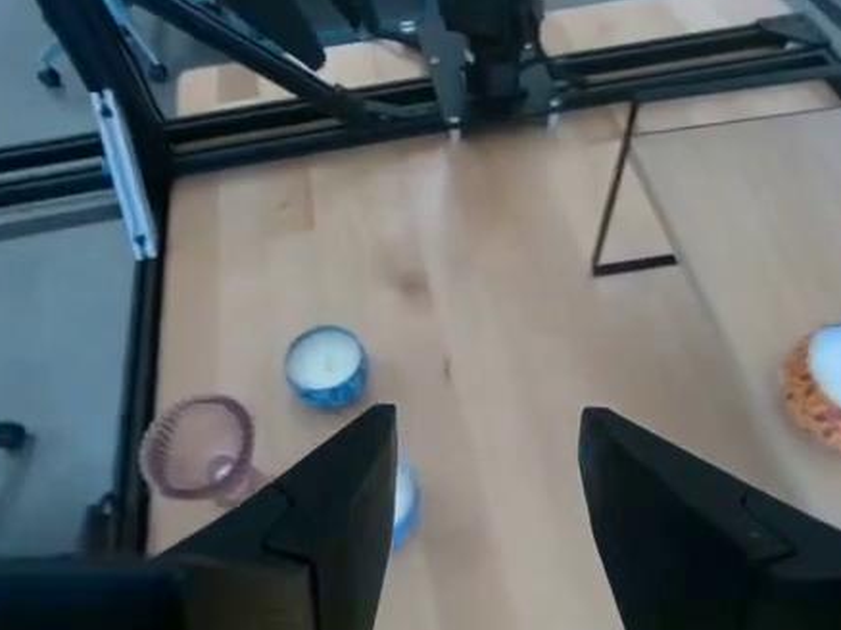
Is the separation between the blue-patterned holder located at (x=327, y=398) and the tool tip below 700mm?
Yes
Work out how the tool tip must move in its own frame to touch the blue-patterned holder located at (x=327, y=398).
Left by 93mm, down by 156mm, forward by 319mm
